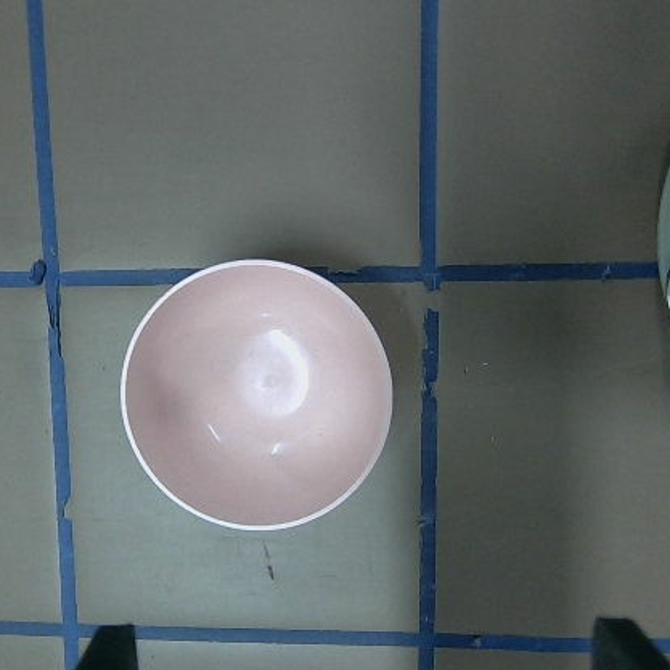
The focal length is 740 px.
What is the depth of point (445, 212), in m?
0.450
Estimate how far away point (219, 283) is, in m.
0.420
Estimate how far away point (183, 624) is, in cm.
50.0
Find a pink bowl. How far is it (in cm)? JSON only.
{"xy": [256, 371], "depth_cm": 46.6}
